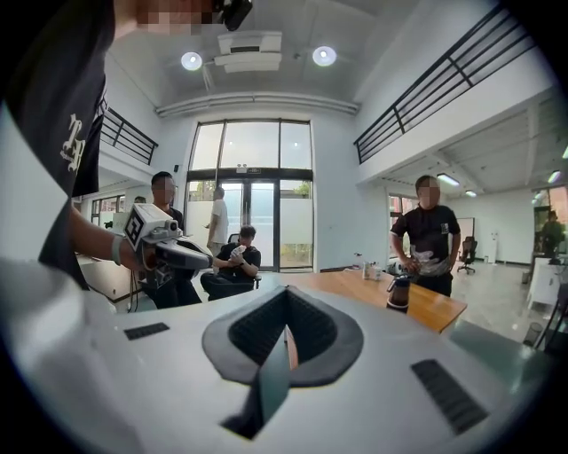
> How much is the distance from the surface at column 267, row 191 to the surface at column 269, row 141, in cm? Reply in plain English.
About 153 cm, straight-line.
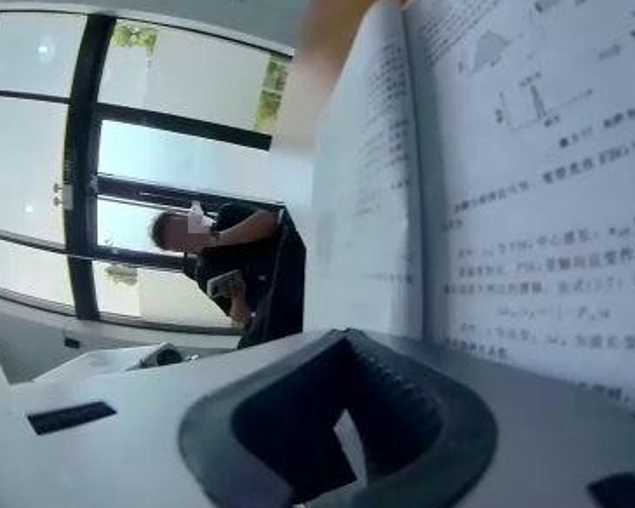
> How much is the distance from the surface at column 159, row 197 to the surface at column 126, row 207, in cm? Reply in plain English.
About 42 cm, straight-line.
